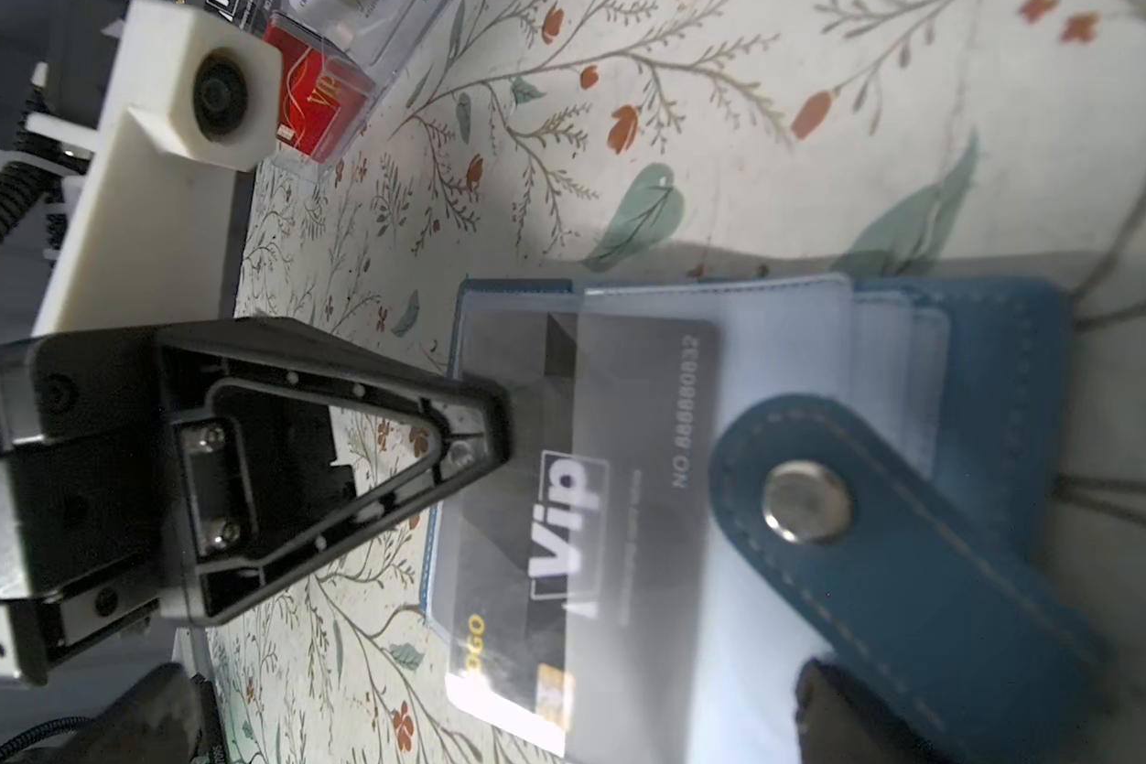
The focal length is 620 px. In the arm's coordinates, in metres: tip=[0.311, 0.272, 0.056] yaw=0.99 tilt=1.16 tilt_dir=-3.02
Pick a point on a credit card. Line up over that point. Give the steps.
Credit card: at (567, 498)
Where the gripper would land: (644, 677)
Gap right in the image ~ -0.012 m
Gap up in the image ~ 0.031 m
Image right, in the arm's axes = (cos(yaw), sin(yaw)) = (cos(0.99), sin(0.99)) = (0.549, 0.836)
Image up, in the arm's axes = (-sin(yaw), cos(yaw)) = (-0.836, 0.549)
Move = gap right * image right + gap up * image up = -0.012 * (0.549, 0.836) + 0.031 * (-0.836, 0.549) = (-0.033, 0.007) m
Goal = tip + move = (0.311, 0.272) + (-0.033, 0.007) = (0.278, 0.279) m
Length of the move = sqrt((-0.033)**2 + 0.007**2) = 0.034 m
Lined up to begin with (within 0.02 m)? 0.034 >= 0.02, so no
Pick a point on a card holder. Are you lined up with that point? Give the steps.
Card holder: at (986, 345)
Where the gripper would land: (644, 677)
Gap right in the image ~ 0.061 m
Gap up in the image ~ 0.044 m
Image right, in the arm's axes = (cos(yaw), sin(yaw)) = (cos(0.99), sin(0.99)) = (0.549, 0.836)
Image up, in the arm's axes = (-sin(yaw), cos(yaw)) = (-0.836, 0.549)
Move = gap right * image right + gap up * image up = 0.061 * (0.549, 0.836) + 0.044 * (-0.836, 0.549) = (-0.003, 0.075) m
Goal = tip + move = (0.311, 0.272) + (-0.003, 0.075) = (0.308, 0.347) m
Length of the move = sqrt((-0.003)**2 + 0.075**2) = 0.075 m
Lined up (within 0.02 m)? 0.075 >= 0.02, so no
